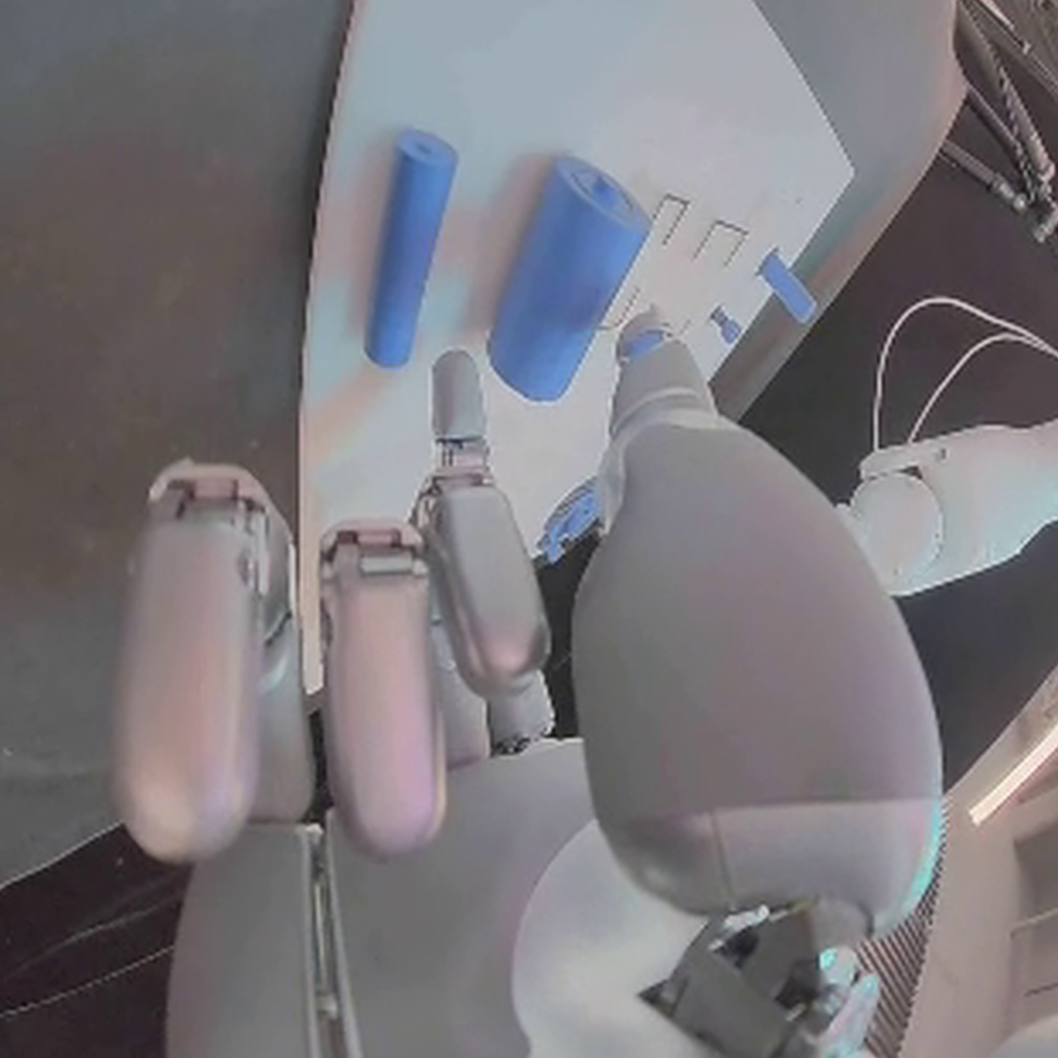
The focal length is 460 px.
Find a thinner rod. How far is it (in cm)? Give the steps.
Pixel: (413, 243)
Edge pixels: (388, 365), (430, 134)
Apparent size = √((430 - 388)² + (365 - 134)²) = 235 px
Real size ≈ 5.0 cm
Distance from the camera = focal length × real size / apparent size = 460 × 5.0 / 235 = 9.8 cm
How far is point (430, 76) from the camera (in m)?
0.085
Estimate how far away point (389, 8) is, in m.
0.069
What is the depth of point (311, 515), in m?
0.168
